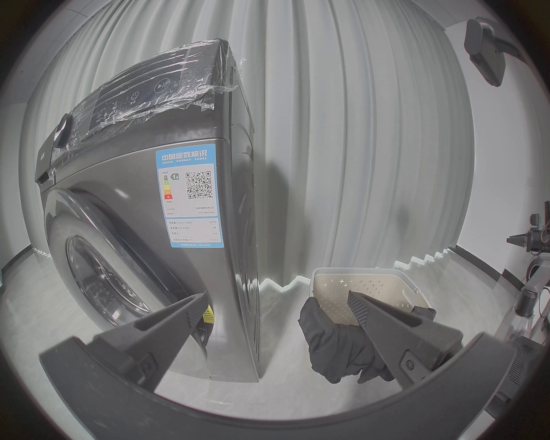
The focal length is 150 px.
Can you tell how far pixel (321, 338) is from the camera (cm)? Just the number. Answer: 28.2
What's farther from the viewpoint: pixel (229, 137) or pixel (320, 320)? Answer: pixel (320, 320)
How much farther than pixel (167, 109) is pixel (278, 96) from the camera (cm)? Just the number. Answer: 45.6
